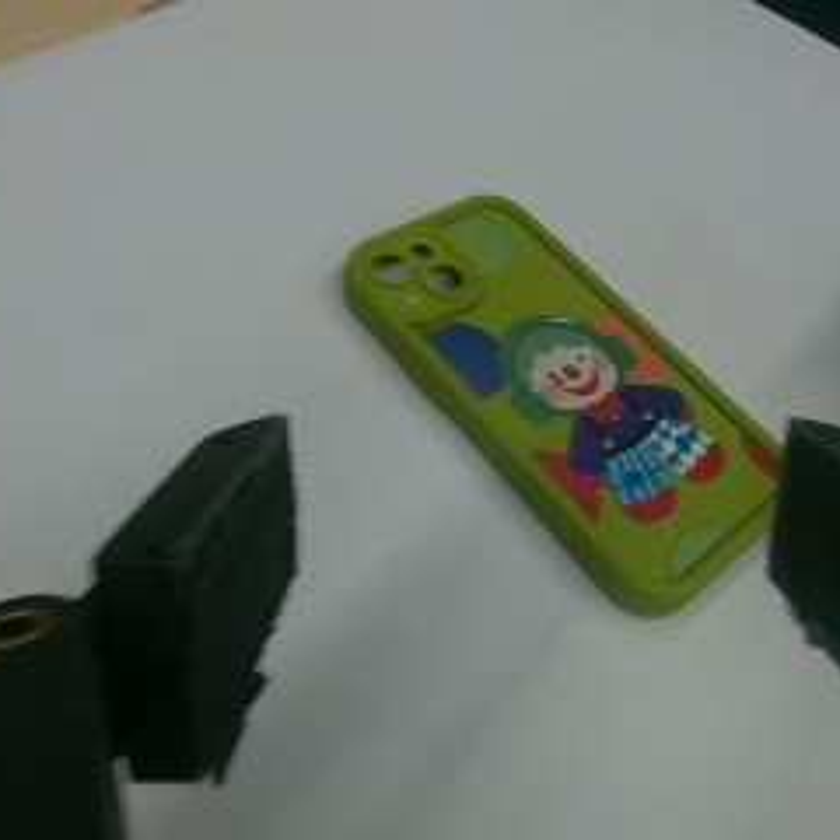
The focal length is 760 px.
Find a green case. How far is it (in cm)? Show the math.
Location: (551, 397)
Edge pixels: (420, 223), (730, 561)
Span in the image = sqrt((730 - 420)**2 + (561 - 223)**2) = 459 px
Actual span ~ 14.6 cm
Depth = focal length * actual span / span in the image = 760 * 14.6 / 459 = 24.2 cm
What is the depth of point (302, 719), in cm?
17.4
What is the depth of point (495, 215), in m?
0.270
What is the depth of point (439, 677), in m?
0.185
